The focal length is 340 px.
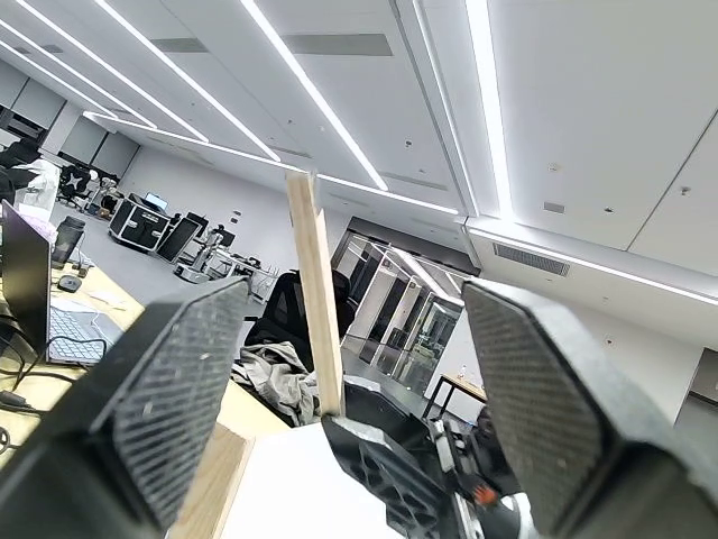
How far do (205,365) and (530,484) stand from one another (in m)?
0.072

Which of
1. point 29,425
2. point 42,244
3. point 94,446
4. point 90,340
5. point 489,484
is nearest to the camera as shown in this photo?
point 94,446

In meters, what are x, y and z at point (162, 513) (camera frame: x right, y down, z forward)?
(-0.035, 0.043, 0.062)

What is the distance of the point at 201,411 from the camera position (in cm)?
7.4

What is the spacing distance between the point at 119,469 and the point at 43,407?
2.256ft

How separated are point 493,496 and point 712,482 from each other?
0.554ft

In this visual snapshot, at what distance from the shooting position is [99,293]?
115.5 centimetres

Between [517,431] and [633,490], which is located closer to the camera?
[633,490]

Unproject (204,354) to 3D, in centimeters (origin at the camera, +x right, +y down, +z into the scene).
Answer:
(-3.3, 1.7, 7.4)

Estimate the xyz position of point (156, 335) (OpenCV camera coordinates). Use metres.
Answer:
(-0.036, 0.010, 0.061)

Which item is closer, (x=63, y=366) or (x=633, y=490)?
(x=633, y=490)

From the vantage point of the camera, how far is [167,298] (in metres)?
0.071

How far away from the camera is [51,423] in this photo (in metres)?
0.046

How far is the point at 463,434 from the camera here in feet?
0.632

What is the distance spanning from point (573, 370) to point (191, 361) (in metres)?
0.071

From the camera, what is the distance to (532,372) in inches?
2.62

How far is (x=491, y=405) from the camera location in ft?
0.274

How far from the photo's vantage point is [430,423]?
0.669ft

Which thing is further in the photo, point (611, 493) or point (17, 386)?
point (17, 386)

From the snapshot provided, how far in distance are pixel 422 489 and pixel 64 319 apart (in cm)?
98.2

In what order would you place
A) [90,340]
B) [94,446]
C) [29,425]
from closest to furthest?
1. [94,446]
2. [29,425]
3. [90,340]

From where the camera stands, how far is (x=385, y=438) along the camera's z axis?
18.7 cm

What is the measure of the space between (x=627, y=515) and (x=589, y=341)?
1.07 inches
